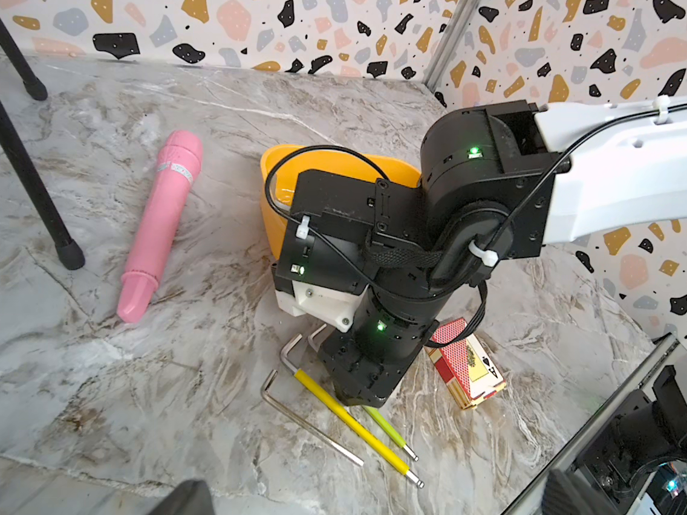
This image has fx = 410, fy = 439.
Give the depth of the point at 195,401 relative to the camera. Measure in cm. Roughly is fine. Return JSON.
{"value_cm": 36}

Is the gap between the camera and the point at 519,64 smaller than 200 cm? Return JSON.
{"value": true}

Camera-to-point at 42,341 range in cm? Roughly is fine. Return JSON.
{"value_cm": 35}

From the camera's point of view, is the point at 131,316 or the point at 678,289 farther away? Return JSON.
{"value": "point at 678,289"}

